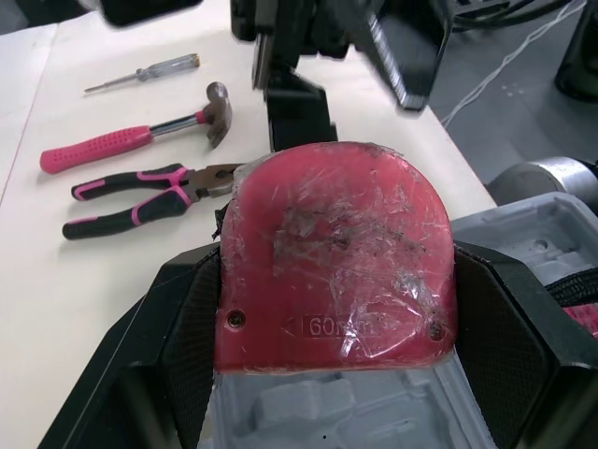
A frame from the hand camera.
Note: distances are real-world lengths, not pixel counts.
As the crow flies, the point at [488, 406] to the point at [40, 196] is 37.3 centimeters.
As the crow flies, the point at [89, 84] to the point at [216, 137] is 20.9 centimeters.
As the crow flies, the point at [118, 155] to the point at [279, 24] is 25.9 centimeters.
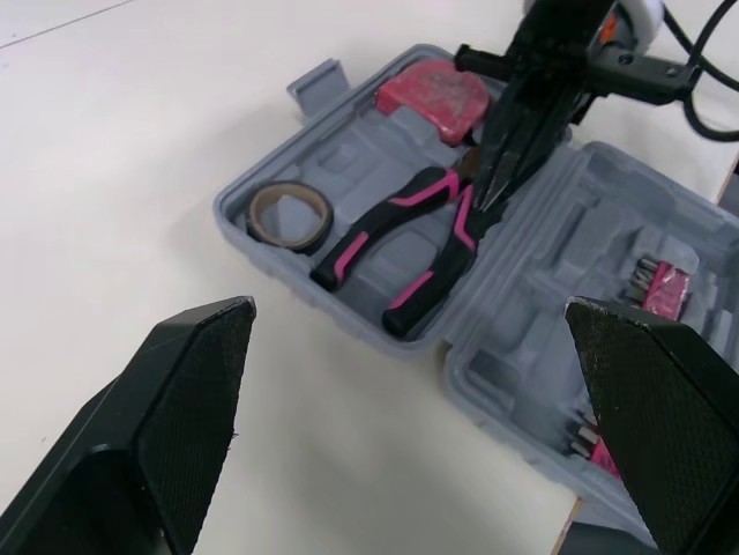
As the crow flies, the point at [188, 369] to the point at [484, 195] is 18.4 centimeters.
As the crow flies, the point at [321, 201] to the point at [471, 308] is 9.1 centimeters.
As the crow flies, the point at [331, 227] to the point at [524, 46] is 12.7 centimeters.
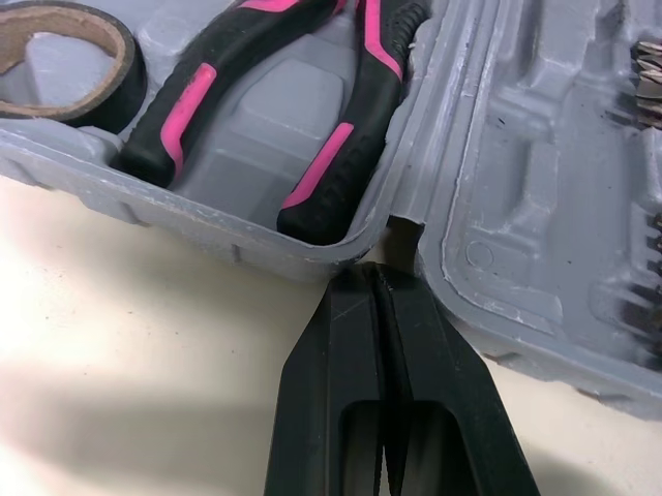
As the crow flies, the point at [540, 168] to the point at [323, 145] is 6.2 centimeters.
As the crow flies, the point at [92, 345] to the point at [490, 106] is 12.5 centimeters.
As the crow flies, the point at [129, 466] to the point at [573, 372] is 9.0 centimeters.
